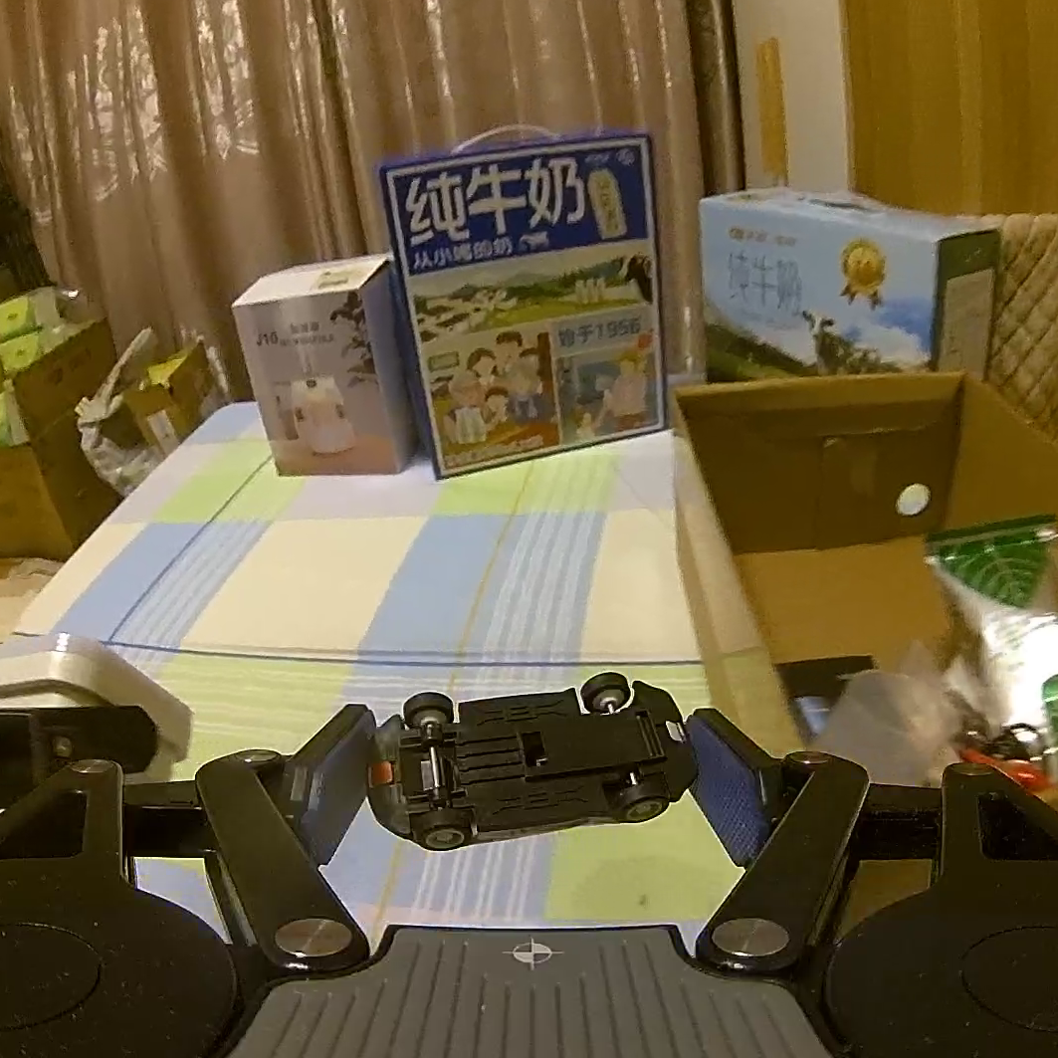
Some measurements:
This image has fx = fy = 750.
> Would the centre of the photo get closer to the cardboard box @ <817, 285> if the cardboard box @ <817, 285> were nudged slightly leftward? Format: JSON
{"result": "yes"}
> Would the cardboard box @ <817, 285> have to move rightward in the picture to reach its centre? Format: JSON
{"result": "no"}
